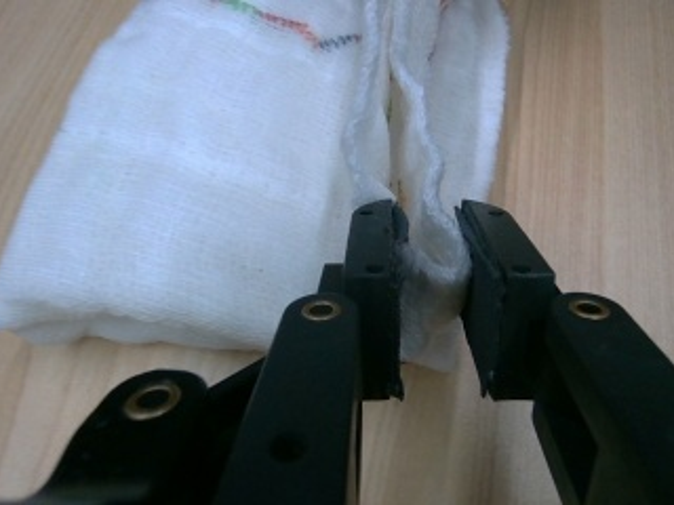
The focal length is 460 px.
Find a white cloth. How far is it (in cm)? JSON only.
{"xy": [220, 152], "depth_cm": 12.9}
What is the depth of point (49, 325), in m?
0.126
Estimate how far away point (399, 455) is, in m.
0.117
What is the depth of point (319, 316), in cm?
7.4
